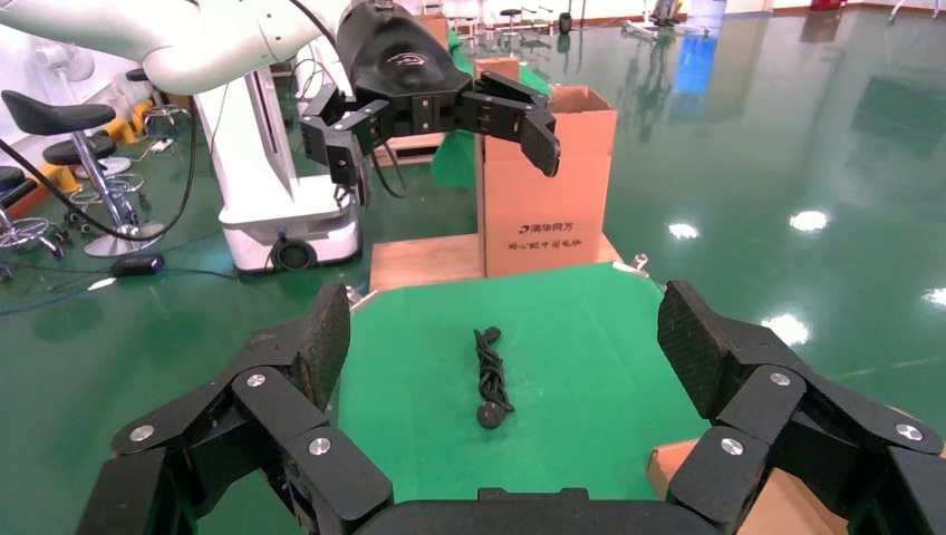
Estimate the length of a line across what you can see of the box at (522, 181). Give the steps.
Actual span ~ 40.6 cm
Edge pixels: (477, 183), (608, 179)
Span in pixels = sqrt((608 - 477)**2 + (183 - 179)**2) = 131 px
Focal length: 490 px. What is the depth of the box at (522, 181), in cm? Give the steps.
Distance from the camera = focal length * actual span / span in pixels = 490 * 40.6 / 131 = 151.9 cm
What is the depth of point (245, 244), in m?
2.274
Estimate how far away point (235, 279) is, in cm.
239.7
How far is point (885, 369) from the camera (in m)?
1.505
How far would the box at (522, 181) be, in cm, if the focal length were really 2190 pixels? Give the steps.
Distance from the camera = focal length * actual span / span in pixels = 2190 * 40.6 / 131 = 678.7 cm
